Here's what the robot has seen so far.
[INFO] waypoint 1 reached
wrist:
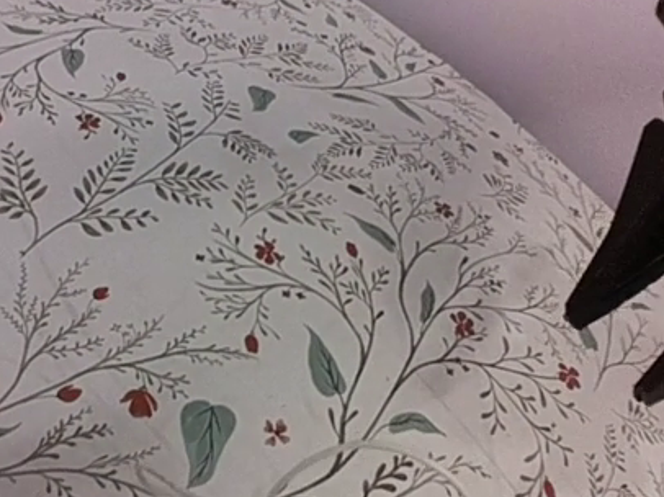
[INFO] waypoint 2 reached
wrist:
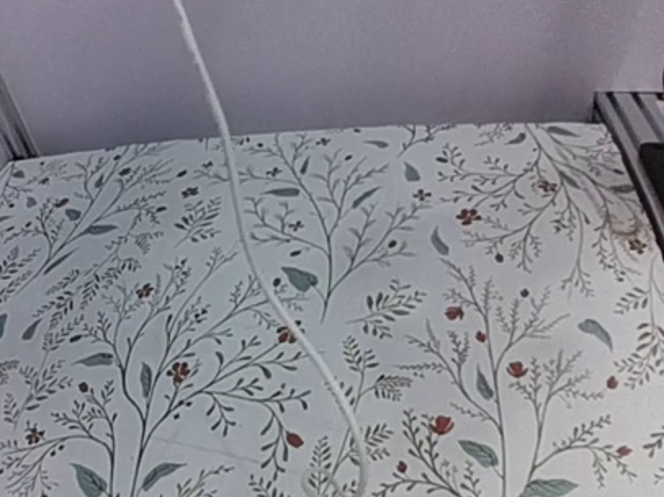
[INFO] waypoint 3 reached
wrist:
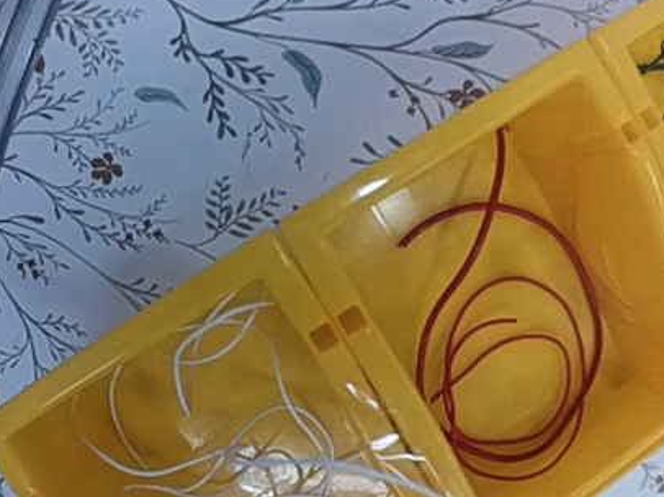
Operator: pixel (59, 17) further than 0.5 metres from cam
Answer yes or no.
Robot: no
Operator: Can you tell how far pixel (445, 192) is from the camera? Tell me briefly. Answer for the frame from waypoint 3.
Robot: In camera coordinates, pixel (445, 192) has a depth of 0.236 metres.
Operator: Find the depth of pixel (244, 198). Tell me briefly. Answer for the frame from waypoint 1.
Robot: From the lens, pixel (244, 198) is about 0.268 metres away.
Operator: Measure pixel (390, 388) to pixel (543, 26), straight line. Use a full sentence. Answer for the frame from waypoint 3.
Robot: Pixel (543, 26) lies at a distance from pixel (390, 388) of about 0.188 metres.
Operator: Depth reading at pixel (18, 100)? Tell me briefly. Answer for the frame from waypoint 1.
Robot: Pixel (18, 100) sits 0.244 metres from the camera.
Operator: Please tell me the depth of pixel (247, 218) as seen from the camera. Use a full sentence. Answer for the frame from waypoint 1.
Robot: Seen from the camera, pixel (247, 218) lies at a depth of 0.259 metres.
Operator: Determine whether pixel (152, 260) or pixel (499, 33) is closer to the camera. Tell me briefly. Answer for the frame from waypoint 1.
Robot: Depth-wise, of pixel (152, 260) and pixel (499, 33), the nearer is pixel (152, 260).
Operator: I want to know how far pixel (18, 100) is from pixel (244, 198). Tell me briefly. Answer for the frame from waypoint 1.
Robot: As the crow flies, pixel (18, 100) to pixel (244, 198) is 0.128 metres.
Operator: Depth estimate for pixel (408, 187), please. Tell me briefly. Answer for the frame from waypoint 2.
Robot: The camera's distance to pixel (408, 187) comes out to 0.453 metres.
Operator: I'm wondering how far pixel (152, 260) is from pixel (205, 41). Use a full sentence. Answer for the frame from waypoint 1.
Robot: Measured in 3D, the distance from pixel (205, 41) to pixel (152, 260) is 0.207 metres.
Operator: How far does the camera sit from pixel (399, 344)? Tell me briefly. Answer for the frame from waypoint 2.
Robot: Looking through the camera, pixel (399, 344) is about 0.331 metres away.
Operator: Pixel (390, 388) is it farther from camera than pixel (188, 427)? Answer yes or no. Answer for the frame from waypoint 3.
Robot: no
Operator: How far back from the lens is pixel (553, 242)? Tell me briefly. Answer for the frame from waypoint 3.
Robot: The camera's distance to pixel (553, 242) comes out to 0.241 metres.
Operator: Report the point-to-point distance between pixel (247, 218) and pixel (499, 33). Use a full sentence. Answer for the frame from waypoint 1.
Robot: The vector from pixel (247, 218) to pixel (499, 33) has a length of 0.425 metres.
